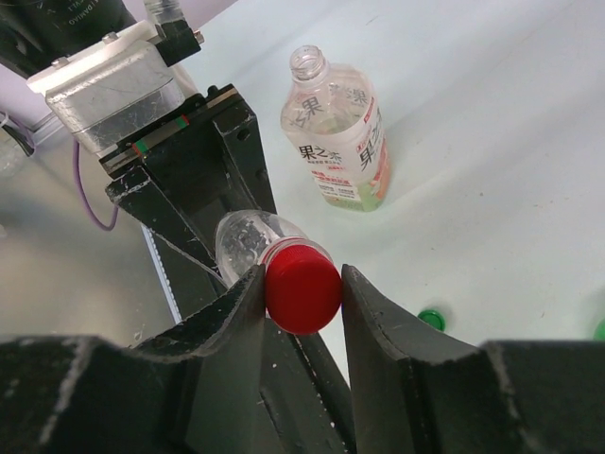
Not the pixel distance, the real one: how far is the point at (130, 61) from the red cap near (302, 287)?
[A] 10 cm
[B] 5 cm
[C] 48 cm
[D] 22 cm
A
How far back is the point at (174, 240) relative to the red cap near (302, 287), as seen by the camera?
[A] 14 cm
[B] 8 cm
B
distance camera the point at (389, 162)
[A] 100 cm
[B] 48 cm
B
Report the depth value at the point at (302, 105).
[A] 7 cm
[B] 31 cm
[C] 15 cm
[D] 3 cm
B
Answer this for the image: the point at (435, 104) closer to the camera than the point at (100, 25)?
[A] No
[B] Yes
A
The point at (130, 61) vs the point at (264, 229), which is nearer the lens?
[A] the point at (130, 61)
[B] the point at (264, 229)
A
